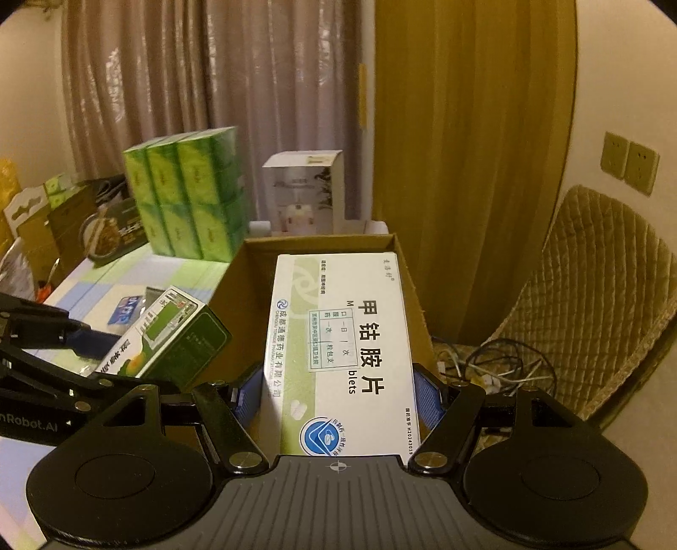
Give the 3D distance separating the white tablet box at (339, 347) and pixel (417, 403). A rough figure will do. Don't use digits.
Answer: Four centimetres.
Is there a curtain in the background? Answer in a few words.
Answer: Yes, there is.
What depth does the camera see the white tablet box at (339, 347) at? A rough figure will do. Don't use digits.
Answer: Thirteen centimetres.
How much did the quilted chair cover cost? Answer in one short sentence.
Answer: I can't tell its price from the photo.
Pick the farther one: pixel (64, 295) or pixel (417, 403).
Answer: Pixel (64, 295).
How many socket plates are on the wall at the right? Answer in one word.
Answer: Two
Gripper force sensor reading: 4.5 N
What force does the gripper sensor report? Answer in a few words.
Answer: 4.5 N
